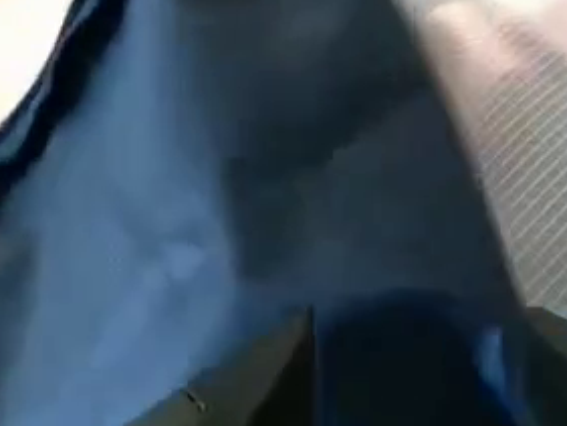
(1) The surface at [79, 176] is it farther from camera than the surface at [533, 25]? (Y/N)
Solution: Y
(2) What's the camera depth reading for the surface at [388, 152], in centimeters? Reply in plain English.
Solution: Looking through the camera, the surface at [388, 152] is about 18.1 centimeters away.
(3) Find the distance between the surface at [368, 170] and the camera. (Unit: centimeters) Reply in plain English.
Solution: The depth of the surface at [368, 170] is 17.9 centimeters.
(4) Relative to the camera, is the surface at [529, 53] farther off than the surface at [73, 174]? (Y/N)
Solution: N
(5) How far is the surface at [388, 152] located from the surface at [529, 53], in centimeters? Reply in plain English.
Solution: Straight-line distance, the surface at [388, 152] to the surface at [529, 53]: 6.1 centimeters.
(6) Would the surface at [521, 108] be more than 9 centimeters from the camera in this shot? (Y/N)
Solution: Y
